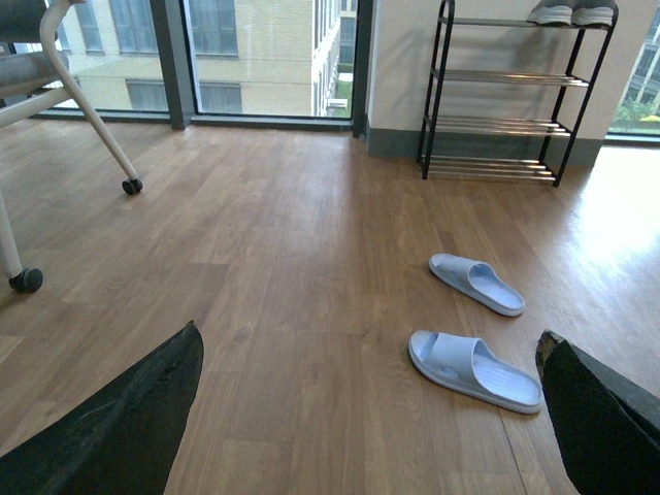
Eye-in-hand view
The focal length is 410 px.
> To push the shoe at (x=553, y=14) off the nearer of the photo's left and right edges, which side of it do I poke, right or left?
left
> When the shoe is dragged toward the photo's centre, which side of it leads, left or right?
left
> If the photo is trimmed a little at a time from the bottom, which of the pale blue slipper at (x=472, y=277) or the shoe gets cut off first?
the pale blue slipper
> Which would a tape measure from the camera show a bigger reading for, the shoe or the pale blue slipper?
the shoe
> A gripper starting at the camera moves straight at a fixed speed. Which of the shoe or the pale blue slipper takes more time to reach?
the shoe
